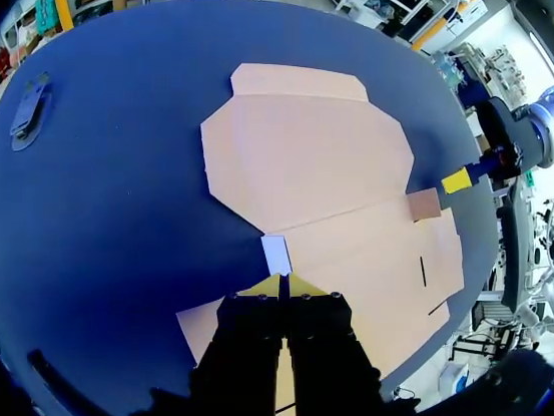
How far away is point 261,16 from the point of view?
0.766 ft

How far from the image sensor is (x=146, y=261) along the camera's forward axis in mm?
139

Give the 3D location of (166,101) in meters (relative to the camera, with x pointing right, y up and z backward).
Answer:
(-0.108, 0.101, -0.166)

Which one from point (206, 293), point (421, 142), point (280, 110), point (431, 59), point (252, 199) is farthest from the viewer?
point (431, 59)

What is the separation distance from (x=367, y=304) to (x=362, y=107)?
23.6 cm

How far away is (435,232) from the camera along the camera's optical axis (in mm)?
235

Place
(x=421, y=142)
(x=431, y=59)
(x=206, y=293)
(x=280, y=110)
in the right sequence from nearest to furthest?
(x=206, y=293)
(x=280, y=110)
(x=421, y=142)
(x=431, y=59)

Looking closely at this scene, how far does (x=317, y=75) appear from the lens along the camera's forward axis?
8.84 inches

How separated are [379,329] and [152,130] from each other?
0.301m

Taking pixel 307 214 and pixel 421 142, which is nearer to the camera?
pixel 307 214

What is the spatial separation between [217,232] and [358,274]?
13.6 cm

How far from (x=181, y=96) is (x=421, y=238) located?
32.2cm

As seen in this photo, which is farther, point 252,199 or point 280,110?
point 280,110

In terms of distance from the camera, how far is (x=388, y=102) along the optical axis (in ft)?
0.870

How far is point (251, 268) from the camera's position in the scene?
0.163 meters

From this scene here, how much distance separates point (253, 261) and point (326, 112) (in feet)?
0.568

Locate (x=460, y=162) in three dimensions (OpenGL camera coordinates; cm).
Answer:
(39.3, 9.1, -32.0)

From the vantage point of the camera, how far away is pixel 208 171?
0.163 meters

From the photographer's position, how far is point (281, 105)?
0.653ft

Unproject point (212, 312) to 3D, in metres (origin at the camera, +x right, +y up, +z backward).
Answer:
(-0.049, -0.080, -0.143)

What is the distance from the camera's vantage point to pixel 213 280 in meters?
0.152

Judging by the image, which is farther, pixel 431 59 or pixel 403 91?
pixel 431 59

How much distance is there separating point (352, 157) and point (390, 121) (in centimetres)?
11.0
